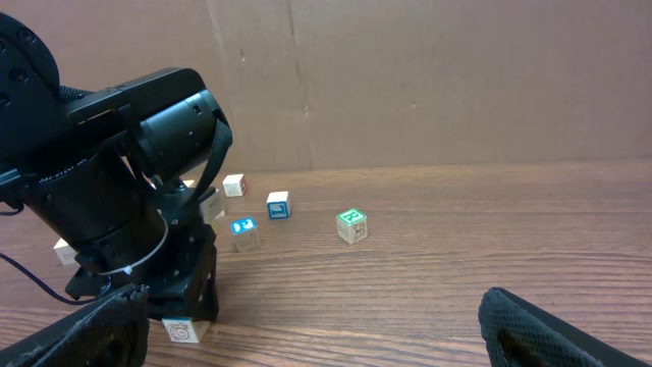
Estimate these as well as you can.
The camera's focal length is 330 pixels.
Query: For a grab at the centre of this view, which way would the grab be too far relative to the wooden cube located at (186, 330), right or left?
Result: right
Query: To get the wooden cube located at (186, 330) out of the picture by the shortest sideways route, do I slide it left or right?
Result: left
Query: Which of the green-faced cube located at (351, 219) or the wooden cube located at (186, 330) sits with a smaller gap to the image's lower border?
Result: the wooden cube
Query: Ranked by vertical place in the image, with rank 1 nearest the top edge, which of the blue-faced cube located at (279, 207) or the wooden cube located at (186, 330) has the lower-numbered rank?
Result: the blue-faced cube
